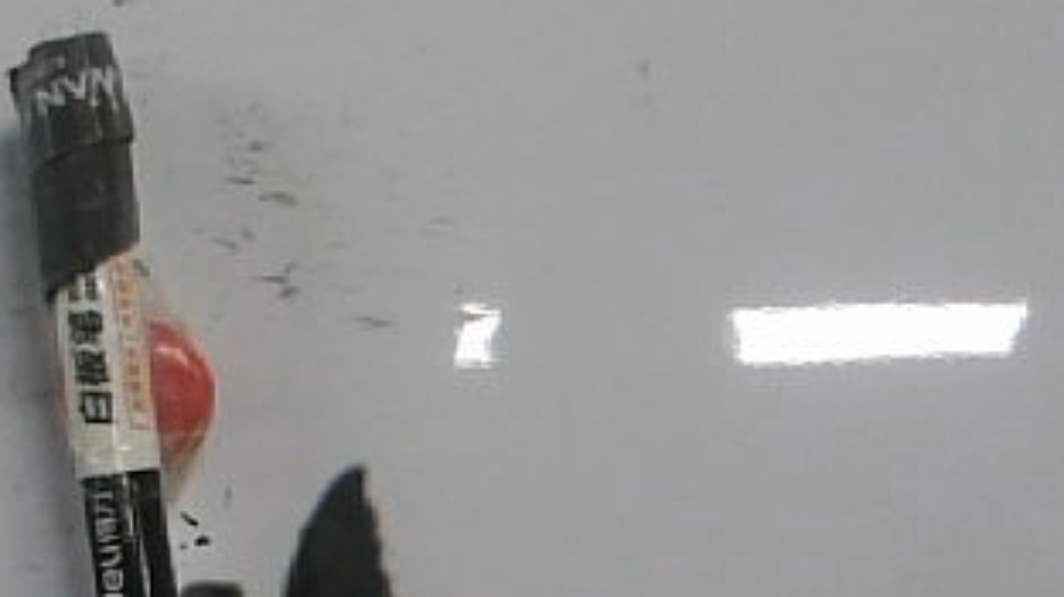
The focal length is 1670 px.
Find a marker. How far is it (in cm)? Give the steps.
Position in the image: (66, 86)
Opposite edges: (59, 366), (149, 352)
Apparent size = sqrt((149 - 59)**2 + (366 - 352)**2) = 91 px
Physical size ~ 1.6 cm
Distance from the camera = focal length * physical size / apparent size = 1670 * 1.6 / 91 = 29.4 cm
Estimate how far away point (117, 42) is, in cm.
32.7
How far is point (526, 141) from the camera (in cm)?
32.5
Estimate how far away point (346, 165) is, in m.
0.33
